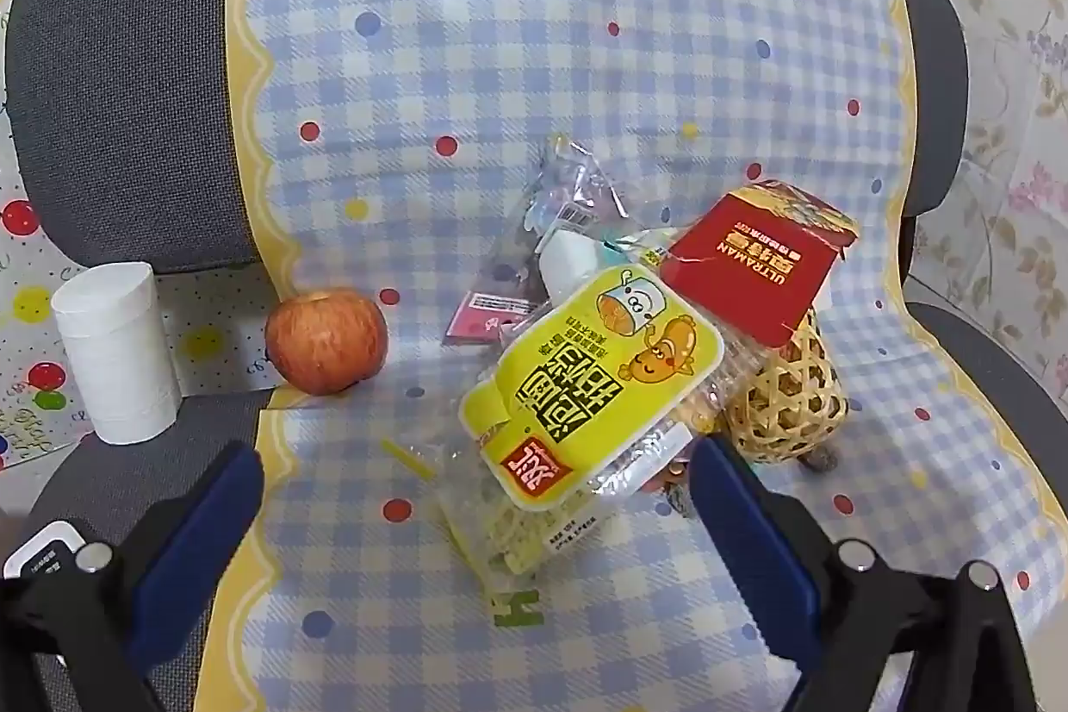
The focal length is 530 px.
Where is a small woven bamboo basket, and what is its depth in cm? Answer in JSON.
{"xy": [787, 409], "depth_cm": 22.0}
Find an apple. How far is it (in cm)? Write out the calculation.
Position in the image: (326, 340)
Edges: (266, 350), (388, 335)
Size in pixels = sqrt((388 - 266)**2 + (350 - 335)**2) = 123 px
Physical size ~ 8.2 cm
Depth = focal length * physical size / size in pixels = 530 * 8.2 / 123 = 35.3 cm
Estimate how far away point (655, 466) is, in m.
0.214
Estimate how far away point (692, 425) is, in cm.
21.9
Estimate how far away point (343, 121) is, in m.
0.297
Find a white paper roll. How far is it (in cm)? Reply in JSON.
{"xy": [115, 352], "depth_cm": 26.7}
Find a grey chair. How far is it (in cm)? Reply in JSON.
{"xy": [124, 64], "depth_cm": 25.6}
